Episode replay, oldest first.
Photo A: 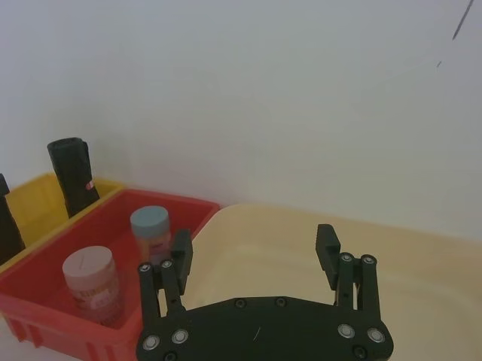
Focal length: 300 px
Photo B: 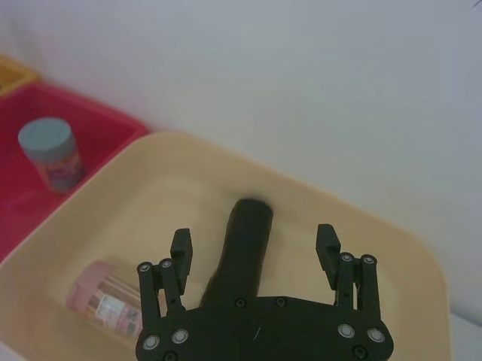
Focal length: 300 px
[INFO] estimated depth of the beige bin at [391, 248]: 323 mm
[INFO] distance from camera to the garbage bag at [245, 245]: 286 mm
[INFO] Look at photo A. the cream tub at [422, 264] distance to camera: 381 mm
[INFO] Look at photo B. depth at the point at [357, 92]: 240 mm
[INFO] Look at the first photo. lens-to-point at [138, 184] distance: 502 mm
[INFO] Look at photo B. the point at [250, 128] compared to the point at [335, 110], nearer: the point at [335, 110]
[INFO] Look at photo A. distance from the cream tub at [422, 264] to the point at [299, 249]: 158 mm
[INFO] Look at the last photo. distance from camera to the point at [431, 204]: 278 mm
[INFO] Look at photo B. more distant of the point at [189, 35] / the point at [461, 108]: the point at [189, 35]
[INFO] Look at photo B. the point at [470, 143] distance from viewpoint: 225 mm
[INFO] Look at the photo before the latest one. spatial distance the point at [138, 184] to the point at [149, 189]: 21 mm
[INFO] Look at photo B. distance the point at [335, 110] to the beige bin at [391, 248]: 171 mm
